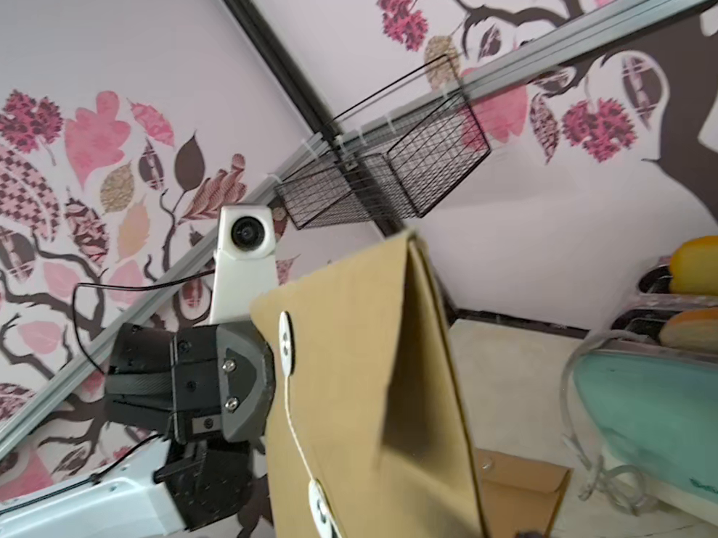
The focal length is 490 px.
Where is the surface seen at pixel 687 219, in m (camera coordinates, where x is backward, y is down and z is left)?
(-0.568, -0.054, -0.385)

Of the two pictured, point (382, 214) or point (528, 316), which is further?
point (382, 214)

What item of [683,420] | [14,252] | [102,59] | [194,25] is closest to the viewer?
[683,420]

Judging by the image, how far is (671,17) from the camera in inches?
16.26

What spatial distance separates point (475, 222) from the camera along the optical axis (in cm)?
85.1

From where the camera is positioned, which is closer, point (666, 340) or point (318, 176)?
point (666, 340)

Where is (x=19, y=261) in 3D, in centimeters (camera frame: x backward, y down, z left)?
(-72.4, -0.9, 50.0)

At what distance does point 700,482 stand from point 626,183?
319mm

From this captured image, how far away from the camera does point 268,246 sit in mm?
322

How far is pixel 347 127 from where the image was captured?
2.980 feet

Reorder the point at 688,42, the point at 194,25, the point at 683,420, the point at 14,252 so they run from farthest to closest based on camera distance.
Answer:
the point at 194,25
the point at 14,252
the point at 688,42
the point at 683,420

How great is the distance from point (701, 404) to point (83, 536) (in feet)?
1.640

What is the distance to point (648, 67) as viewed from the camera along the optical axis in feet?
1.611

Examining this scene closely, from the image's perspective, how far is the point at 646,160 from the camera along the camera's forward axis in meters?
0.558

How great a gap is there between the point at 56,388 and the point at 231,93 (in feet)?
1.735

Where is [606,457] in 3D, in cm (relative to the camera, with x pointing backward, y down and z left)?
(-55.3, 20.3, -28.6)

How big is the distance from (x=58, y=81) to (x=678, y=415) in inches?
34.86

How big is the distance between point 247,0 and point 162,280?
477 mm

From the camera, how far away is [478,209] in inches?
32.42

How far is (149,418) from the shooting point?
1.199 ft

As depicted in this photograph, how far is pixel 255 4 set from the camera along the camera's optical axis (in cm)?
86.8

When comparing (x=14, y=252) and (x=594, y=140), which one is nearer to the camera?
(x=594, y=140)

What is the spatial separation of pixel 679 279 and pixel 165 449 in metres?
0.491
